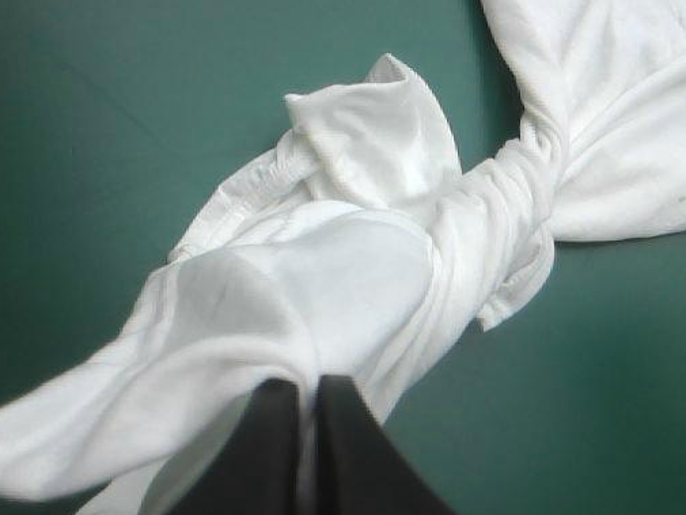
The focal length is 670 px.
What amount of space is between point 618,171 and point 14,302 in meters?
0.33

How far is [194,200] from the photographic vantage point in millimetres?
354

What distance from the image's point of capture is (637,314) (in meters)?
0.40

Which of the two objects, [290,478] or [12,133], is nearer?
[290,478]

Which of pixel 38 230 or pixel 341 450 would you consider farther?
pixel 38 230

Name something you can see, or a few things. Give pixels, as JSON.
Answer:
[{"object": "cloth", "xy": [325, 281]}]

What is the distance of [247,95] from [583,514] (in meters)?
0.29

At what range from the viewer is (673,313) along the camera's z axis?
40.8 cm

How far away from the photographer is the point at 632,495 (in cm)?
37.7

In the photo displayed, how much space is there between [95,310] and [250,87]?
149mm

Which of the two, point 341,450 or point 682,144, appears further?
point 682,144

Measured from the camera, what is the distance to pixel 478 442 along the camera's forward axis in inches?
14.28

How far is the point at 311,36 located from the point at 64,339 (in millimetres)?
217

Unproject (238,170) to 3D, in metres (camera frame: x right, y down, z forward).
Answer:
(-0.057, -0.047, 0.362)

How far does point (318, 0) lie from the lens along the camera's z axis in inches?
15.66

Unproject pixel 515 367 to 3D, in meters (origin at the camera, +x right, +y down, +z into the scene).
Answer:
(0.094, 0.060, 0.377)

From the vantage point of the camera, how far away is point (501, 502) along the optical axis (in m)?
0.36

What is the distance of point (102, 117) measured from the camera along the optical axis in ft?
1.15
